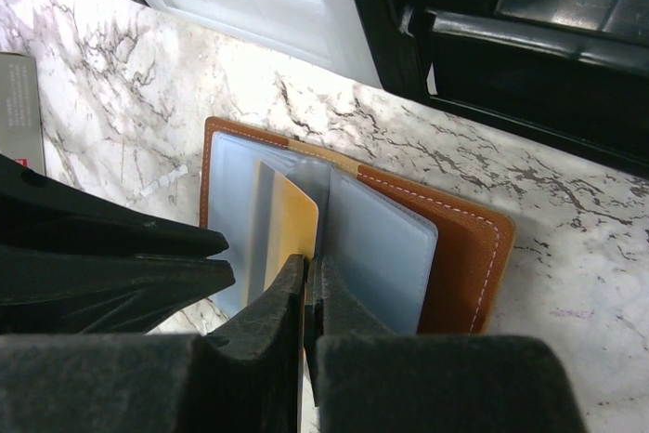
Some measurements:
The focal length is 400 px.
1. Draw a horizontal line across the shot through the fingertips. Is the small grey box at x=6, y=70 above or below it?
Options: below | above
above
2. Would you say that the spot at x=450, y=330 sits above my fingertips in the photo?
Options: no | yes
no
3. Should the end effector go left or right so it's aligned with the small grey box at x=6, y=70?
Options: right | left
left
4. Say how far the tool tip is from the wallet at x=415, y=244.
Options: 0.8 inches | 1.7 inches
1.7 inches
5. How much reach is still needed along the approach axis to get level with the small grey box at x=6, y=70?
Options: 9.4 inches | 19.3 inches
9.4 inches
